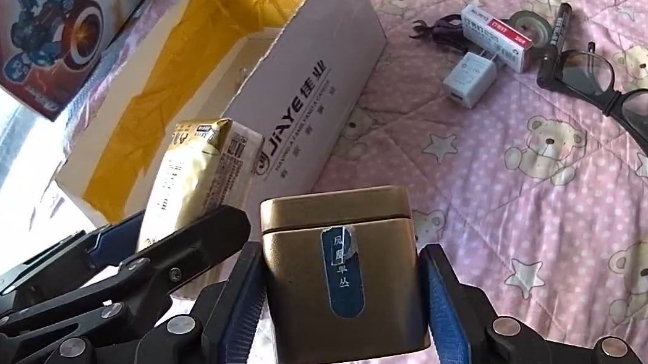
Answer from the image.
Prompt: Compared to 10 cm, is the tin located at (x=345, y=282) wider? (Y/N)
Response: N.

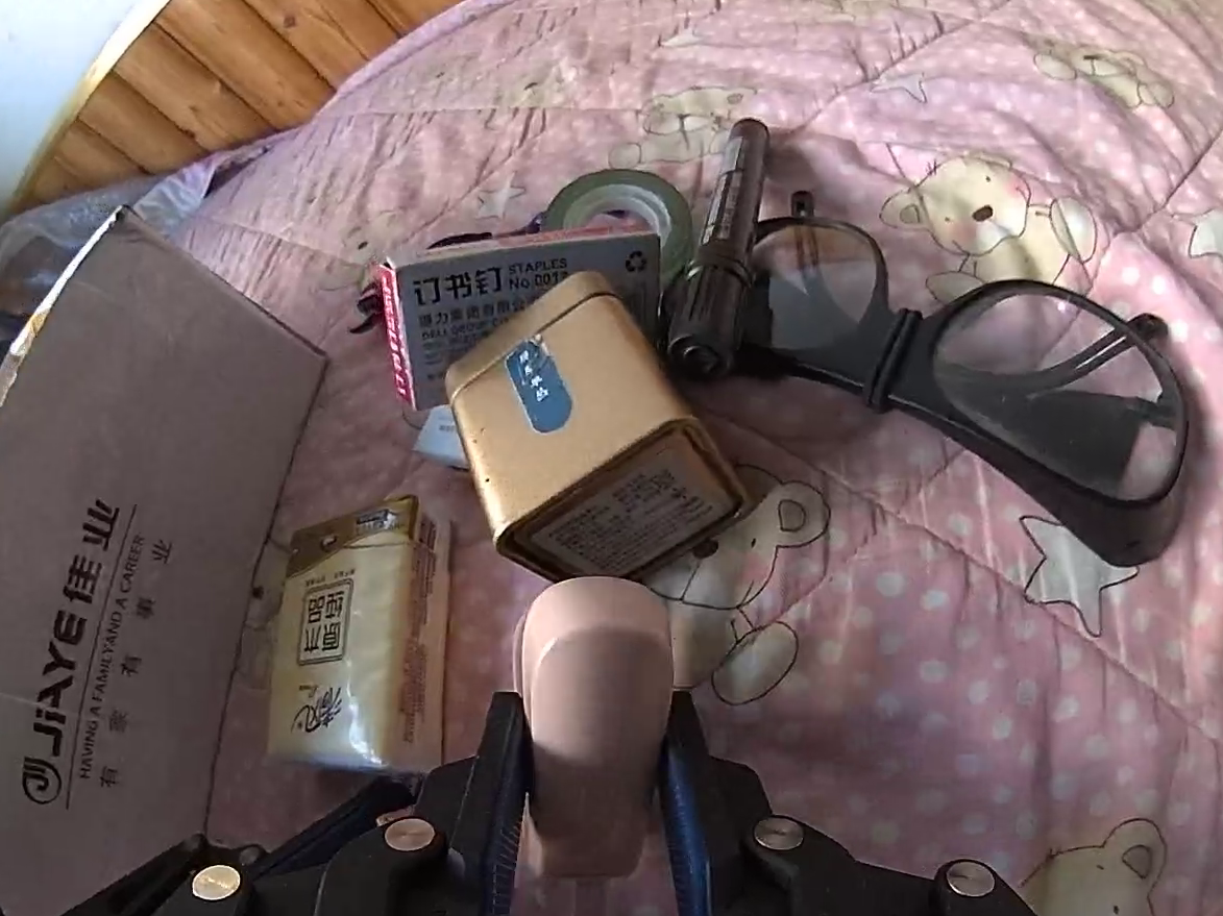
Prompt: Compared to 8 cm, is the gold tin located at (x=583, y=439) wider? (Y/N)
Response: N.

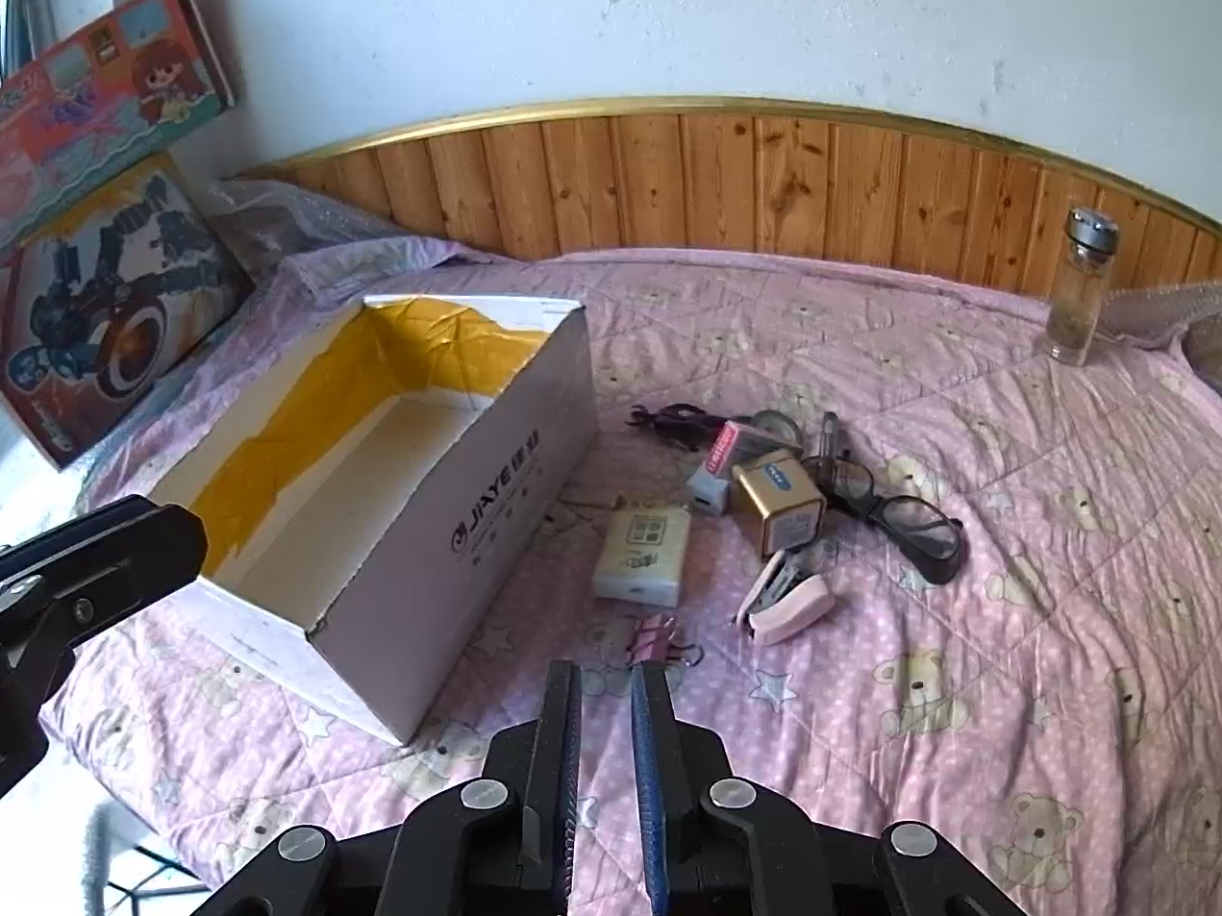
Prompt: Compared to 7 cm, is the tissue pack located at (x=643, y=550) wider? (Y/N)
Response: N.

